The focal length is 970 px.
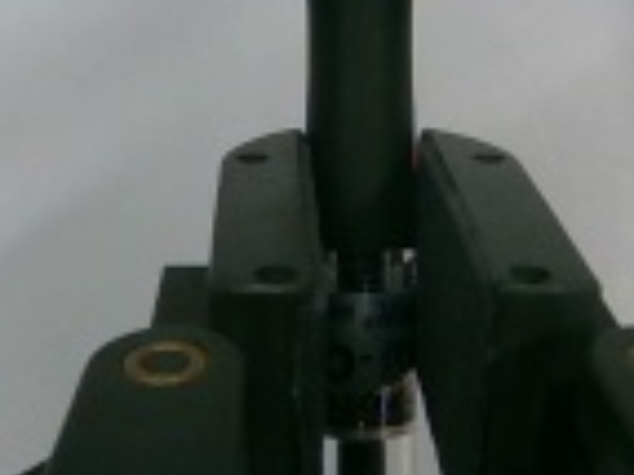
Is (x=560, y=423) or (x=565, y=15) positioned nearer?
(x=560, y=423)

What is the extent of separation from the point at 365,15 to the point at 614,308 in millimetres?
90

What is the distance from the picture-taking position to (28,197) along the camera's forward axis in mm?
171

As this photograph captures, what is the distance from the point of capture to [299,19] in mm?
175

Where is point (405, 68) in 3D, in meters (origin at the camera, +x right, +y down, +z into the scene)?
(0.009, -0.017, 0.098)

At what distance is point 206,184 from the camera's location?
0.561ft

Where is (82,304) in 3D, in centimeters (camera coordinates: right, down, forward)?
(-4.1, 1.2, 16.8)

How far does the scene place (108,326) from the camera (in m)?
0.17

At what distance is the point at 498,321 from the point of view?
78 mm

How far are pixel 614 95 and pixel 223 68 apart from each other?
6.9 centimetres

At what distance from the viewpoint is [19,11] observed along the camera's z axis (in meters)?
0.18

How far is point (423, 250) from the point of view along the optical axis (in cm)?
9.8

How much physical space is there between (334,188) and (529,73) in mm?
85

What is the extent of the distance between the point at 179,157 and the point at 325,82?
0.08m

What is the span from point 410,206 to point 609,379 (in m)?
0.03

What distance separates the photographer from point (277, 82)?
0.570 ft

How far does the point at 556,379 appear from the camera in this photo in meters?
0.08

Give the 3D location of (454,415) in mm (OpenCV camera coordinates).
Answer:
(13, 16, 89)
